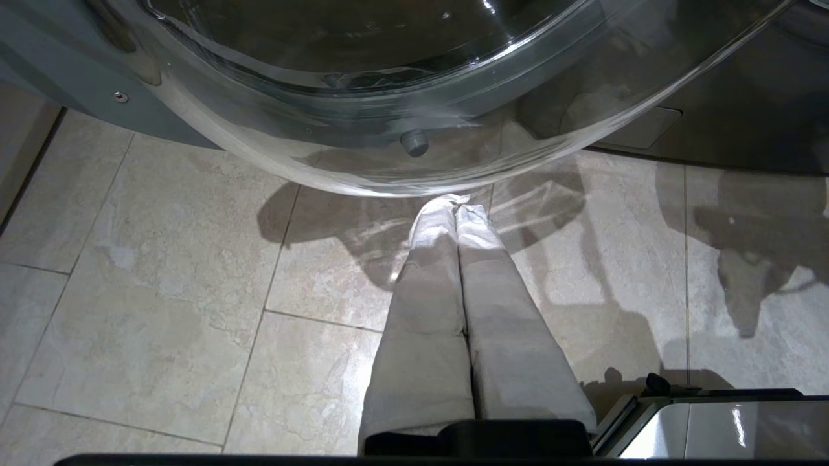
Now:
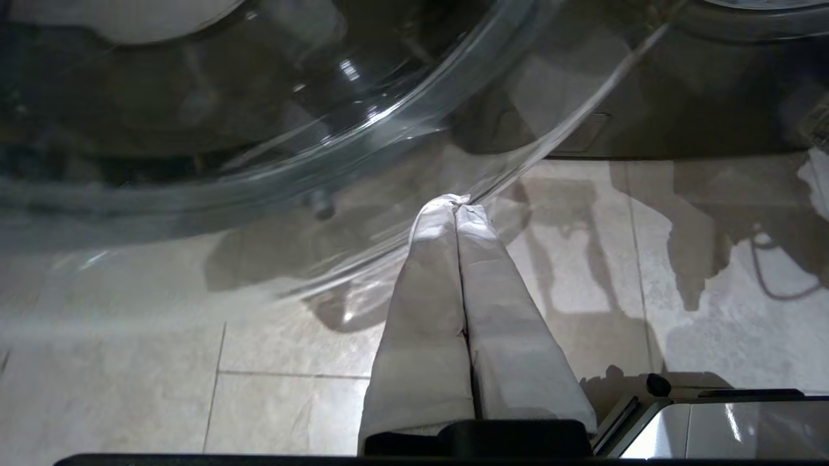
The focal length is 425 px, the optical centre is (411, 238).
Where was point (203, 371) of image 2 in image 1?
[250, 306]
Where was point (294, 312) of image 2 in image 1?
[343, 264]
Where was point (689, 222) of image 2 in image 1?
[744, 233]
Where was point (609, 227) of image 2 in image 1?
[661, 227]
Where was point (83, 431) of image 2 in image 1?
[135, 345]
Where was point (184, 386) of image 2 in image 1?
[231, 318]
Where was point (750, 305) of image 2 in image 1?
[798, 324]
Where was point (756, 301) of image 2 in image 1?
[805, 322]
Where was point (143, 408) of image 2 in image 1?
[191, 333]
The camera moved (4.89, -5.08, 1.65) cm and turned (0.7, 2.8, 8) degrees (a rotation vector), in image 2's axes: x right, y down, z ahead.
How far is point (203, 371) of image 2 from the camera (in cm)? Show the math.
In image 1: (250, 306)
Lens distortion: small
Corrected for the turn = (250, 306) rotated by (-0.7, -2.8, -8) degrees = (237, 336)
Parallax in y = 336 - 371 = -35 px
Pixels from centre = 336 - 238 = 98 px
Depth = (focal length × move down - pixels from centre × move ahead) / parallax = (425 × (-5.08) - 98 × 1.65) / (-35) = (-2159 - 161.7) / (-35) = -2320.7 / (-35) = 66.3 cm
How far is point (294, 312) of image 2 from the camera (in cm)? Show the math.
In image 1: (343, 264)
Lens distortion: small
Corrected for the turn = (343, 264) rotated by (-0.7, -2.8, -8) degrees = (326, 280)
Parallax in x = 326 - 294 = 32 px
Pixels from centre = 326 - 411 = -85 px
Depth = (focal length × move right - pixels from centre × move ahead) / parallax = (425 × 4.89 - (-85) × 1.65) / 32 = (2078.25 - (-140.25)) / 32 = 2218.5 / 32 = 69.3 cm
